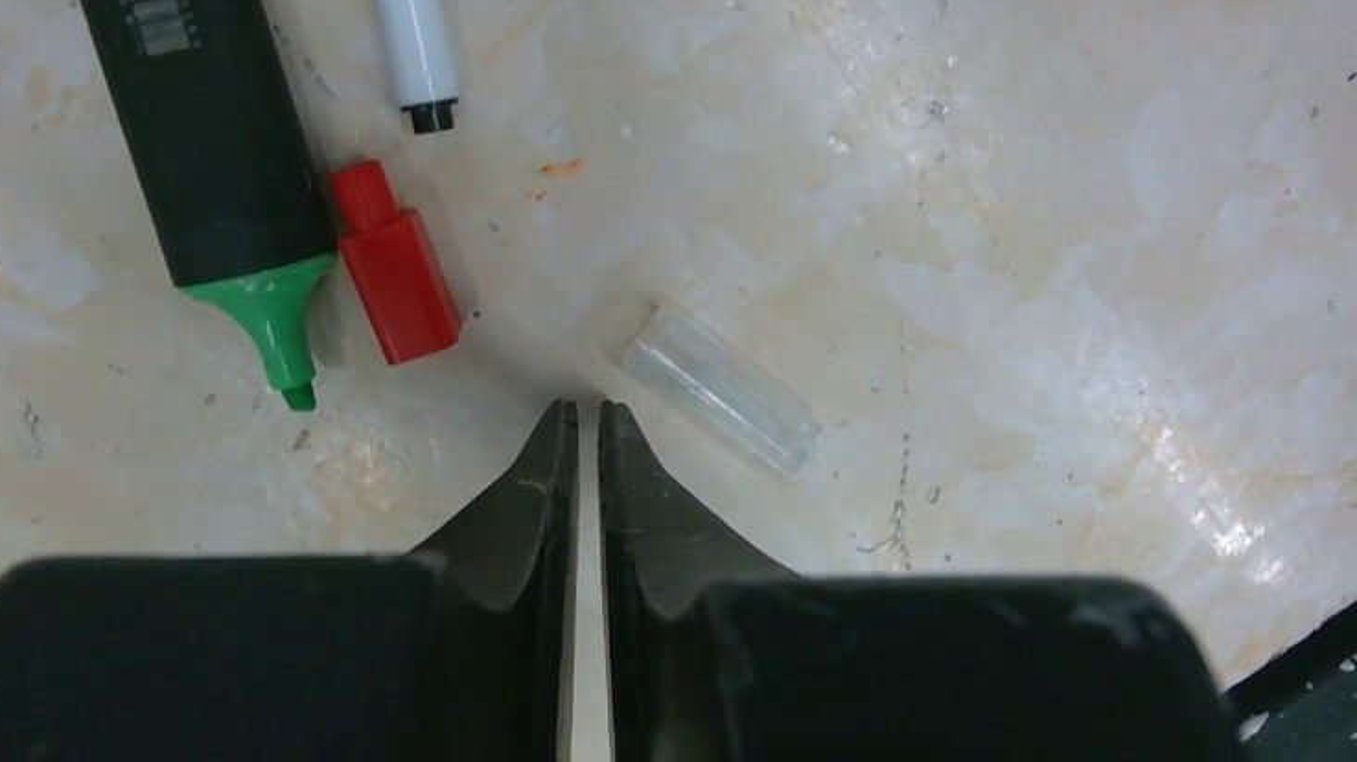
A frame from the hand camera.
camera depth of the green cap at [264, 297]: 5 in
